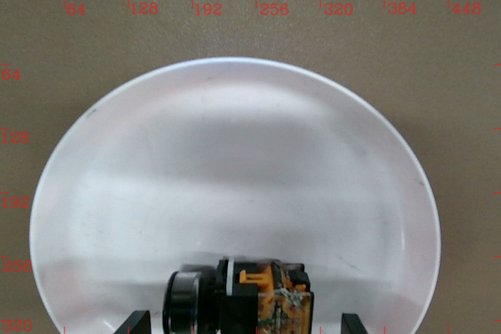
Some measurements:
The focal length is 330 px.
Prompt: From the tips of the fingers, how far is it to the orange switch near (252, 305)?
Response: Around 26 mm to the orange switch near (252, 305).

